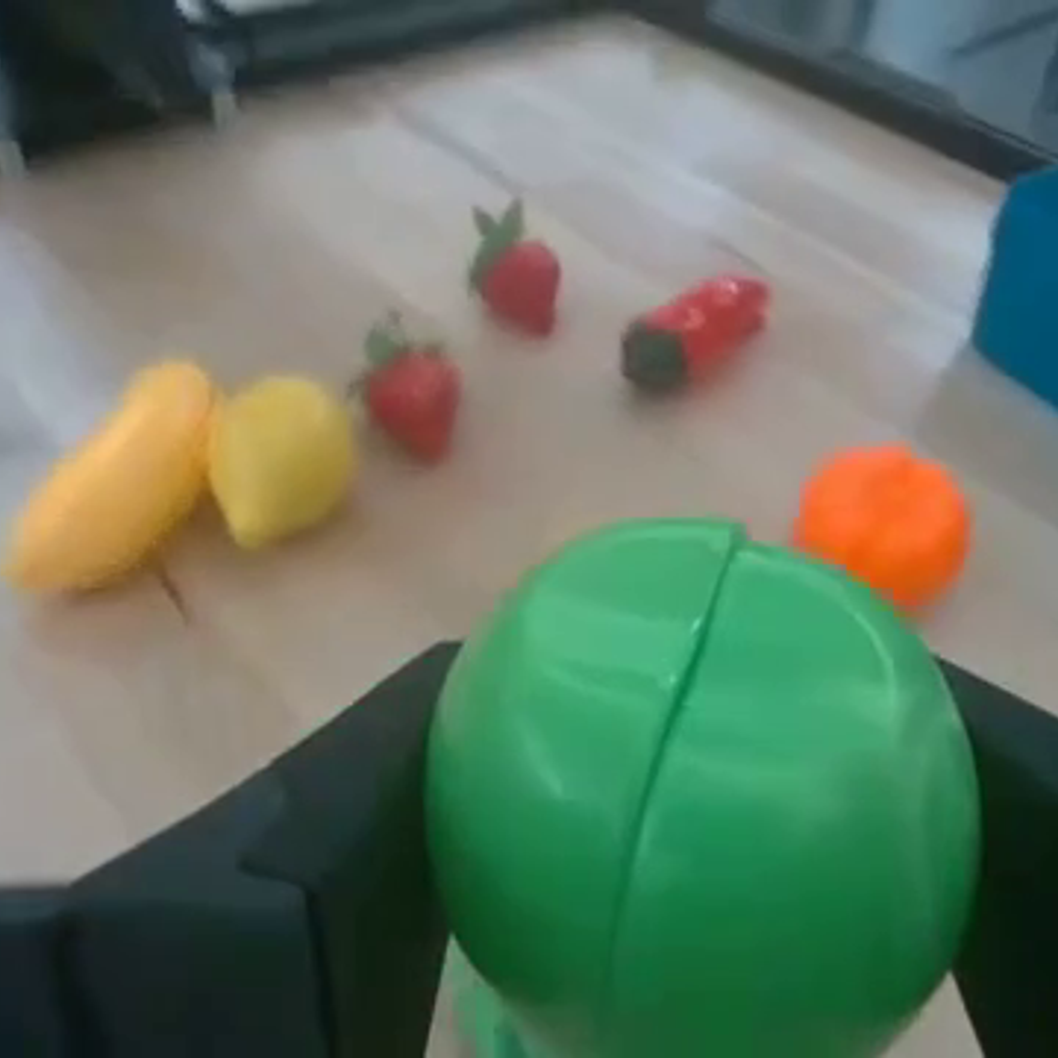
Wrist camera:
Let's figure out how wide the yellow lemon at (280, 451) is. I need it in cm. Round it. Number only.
4

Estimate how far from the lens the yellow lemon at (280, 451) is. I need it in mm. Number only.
284

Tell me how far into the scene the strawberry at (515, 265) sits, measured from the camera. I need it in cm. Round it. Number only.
39

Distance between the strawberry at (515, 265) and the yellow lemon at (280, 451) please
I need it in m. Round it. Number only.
0.14

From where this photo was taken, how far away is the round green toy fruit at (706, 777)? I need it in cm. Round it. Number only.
7

